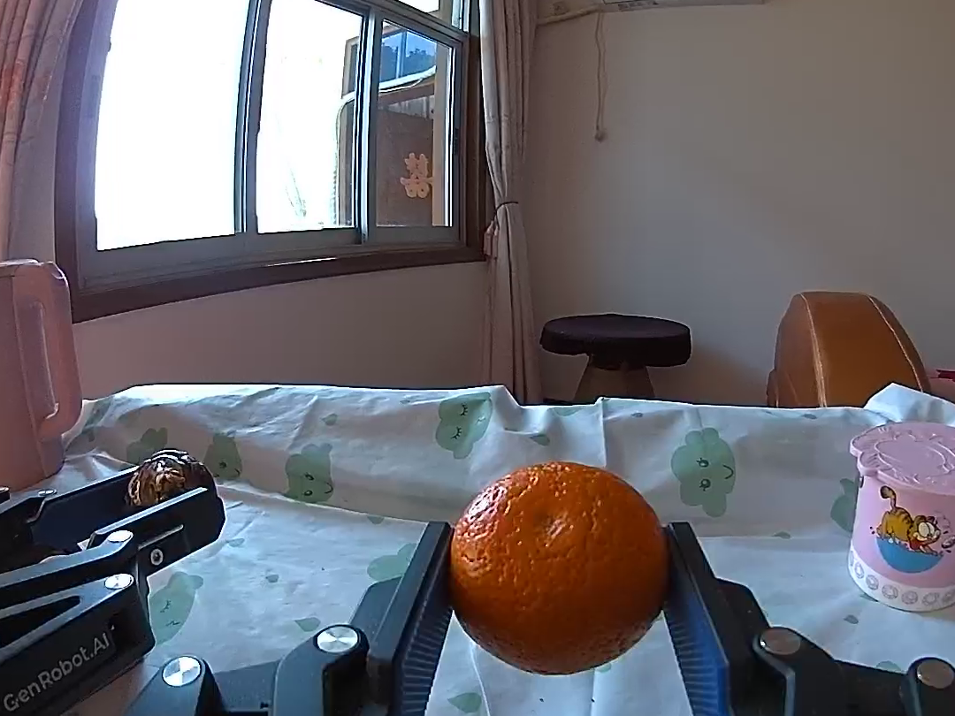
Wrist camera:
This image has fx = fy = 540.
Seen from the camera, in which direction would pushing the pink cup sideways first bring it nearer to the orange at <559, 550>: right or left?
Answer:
left
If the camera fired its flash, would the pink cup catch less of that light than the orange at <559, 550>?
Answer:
yes
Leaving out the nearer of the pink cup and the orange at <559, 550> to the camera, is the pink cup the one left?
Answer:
yes
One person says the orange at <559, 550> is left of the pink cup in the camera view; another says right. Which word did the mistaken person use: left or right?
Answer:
right
